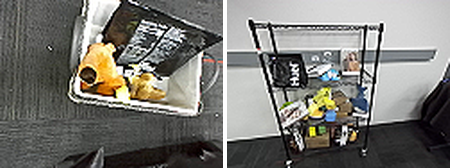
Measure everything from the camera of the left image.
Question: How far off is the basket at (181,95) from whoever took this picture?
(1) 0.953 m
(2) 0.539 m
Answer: 2

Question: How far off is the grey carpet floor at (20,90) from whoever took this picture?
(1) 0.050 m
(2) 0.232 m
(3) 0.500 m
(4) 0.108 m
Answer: 3

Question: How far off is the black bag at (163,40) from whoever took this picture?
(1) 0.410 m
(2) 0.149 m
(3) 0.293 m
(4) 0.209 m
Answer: 1

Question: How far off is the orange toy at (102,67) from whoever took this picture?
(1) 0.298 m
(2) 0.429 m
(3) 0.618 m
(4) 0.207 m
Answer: 2

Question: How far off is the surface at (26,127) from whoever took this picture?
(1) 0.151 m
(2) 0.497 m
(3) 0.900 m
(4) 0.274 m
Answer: 2

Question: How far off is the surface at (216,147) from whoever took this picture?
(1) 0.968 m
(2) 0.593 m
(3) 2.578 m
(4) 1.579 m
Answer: 2

